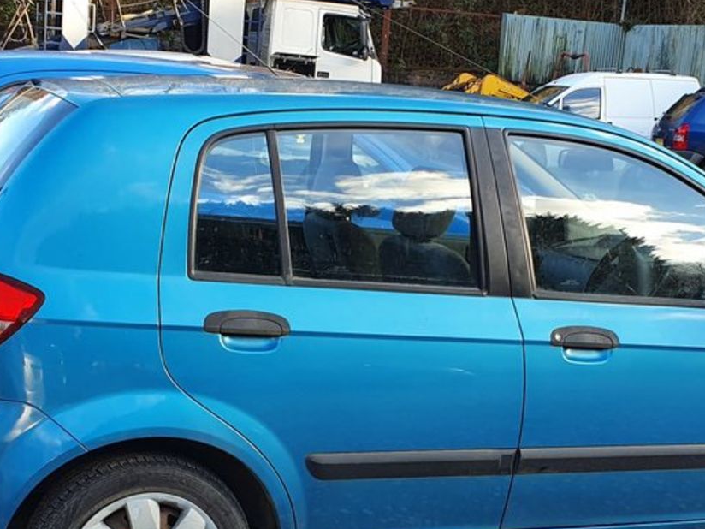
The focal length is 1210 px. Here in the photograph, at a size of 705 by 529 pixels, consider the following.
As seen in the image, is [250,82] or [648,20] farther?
[648,20]

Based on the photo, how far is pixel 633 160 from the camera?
13.2 ft

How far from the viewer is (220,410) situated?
134 inches

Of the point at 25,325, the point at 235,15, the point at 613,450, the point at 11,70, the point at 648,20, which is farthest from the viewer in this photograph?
the point at 648,20

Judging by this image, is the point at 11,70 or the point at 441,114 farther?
the point at 11,70

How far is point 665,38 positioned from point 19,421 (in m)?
26.6

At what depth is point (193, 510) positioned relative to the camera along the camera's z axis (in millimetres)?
3452

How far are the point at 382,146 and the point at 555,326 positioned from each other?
77 cm

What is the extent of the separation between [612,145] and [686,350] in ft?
2.35

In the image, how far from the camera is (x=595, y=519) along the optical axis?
3.97 m

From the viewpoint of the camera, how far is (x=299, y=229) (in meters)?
3.57

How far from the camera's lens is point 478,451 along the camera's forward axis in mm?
3707

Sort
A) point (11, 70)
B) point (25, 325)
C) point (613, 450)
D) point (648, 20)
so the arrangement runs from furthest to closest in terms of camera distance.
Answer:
point (648, 20), point (11, 70), point (613, 450), point (25, 325)

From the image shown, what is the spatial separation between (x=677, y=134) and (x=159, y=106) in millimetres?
14221

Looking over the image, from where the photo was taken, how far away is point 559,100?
18.3 m

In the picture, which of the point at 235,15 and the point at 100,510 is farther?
the point at 235,15

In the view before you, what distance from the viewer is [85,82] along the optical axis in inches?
152

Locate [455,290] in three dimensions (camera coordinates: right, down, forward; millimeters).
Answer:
(314, 81, 3683)

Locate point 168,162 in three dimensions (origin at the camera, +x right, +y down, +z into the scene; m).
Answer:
(-0.51, -0.28, 3.46)

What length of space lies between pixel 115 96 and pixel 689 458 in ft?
7.12

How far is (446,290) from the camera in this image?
3.67 metres

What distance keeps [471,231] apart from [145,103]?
1.04 meters

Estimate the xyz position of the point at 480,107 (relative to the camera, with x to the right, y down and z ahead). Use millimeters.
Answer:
(412, -498, 3945)
